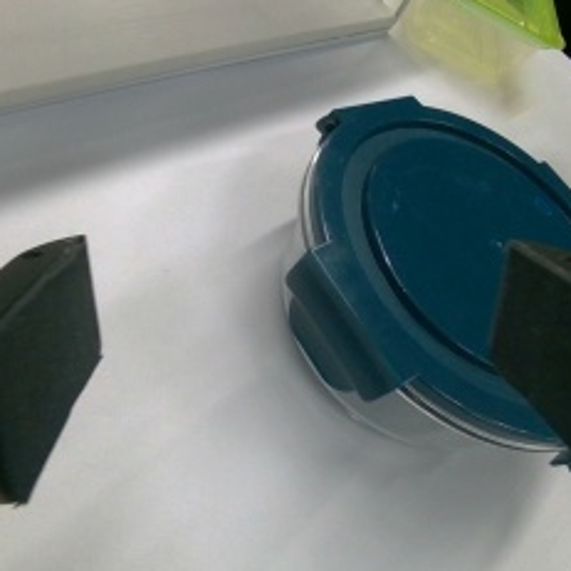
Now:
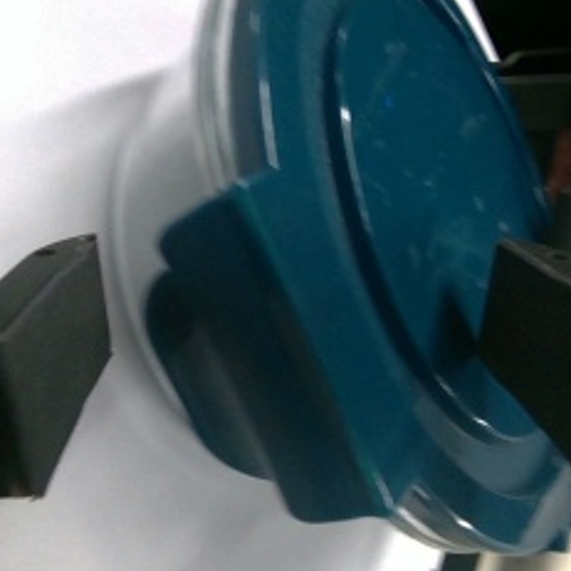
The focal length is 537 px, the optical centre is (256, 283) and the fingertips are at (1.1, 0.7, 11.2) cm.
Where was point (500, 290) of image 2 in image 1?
[512, 293]
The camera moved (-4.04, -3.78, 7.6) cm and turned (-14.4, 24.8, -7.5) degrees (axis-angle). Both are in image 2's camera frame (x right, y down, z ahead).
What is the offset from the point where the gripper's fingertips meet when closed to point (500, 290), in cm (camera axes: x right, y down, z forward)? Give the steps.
Same point in image 1: (512, 293)
Lens distortion: small
Without the rotation = (512, 293) rotated by (14.4, -24.8, 7.5) degrees = (270, 176)
Parallax in x = 270 - 500 = -230 px
Pixels from centre = 270 - 256 = 14 px
Depth = (focal length * move right - pixels from centre * move ahead) / parallax = (537 * (-4.04) - 14 * 7.6) / (-230) = (-2169.48 - 106.4) / (-230) = -2275.88 / (-230) = 9.9 cm
Right of the camera = (x - centre x) * depth / focal length = (500 - 256) * 9.9 / 537 = 4.5 cm
Down from the camera = (y - centre y) * depth / focal length = (290 - 283) * 9.9 / 537 = 0.1 cm
Offset = (right, down, depth) - fingertips = (4.5, 0.1, 9.9) - (1.1, 0.7, 11.2) = (3.4, -0.6, -1.3) cm
Between the fingers? maybe
